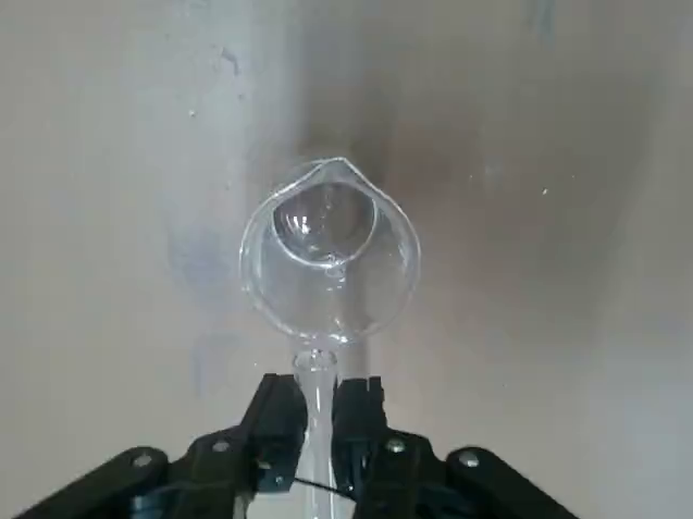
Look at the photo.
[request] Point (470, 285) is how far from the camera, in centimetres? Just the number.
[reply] 29.8
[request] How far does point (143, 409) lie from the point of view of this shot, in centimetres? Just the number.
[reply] 31.4
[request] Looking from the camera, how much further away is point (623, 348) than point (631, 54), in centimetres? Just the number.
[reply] 7.4
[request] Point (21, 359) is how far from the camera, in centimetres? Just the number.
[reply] 29.3
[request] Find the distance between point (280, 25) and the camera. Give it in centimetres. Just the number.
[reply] 23.5
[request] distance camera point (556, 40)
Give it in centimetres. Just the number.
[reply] 24.7
